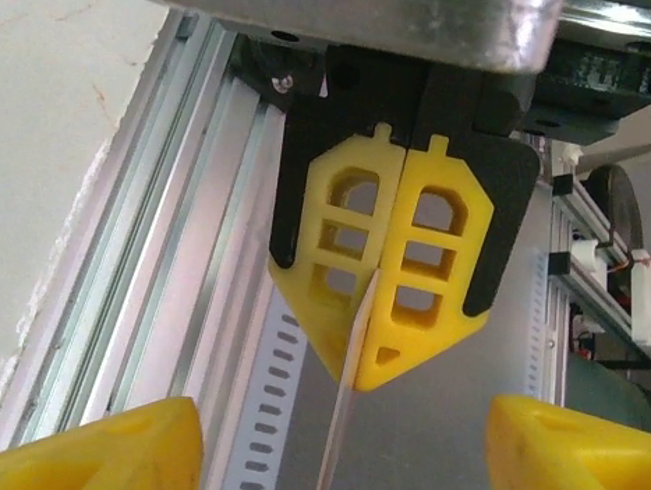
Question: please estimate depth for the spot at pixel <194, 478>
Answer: It's roughly 9.3 cm from the lens.

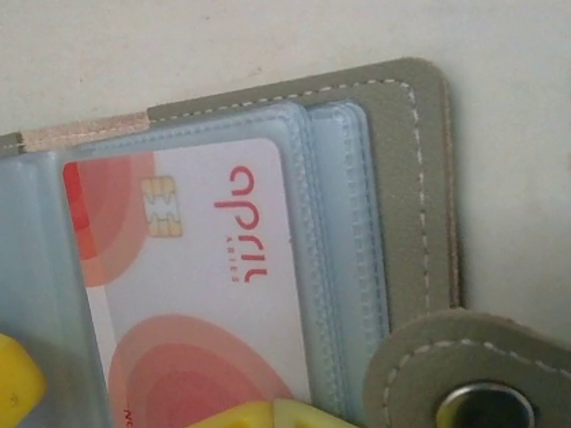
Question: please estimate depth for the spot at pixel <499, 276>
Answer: It's roughly 7.5 cm from the lens.

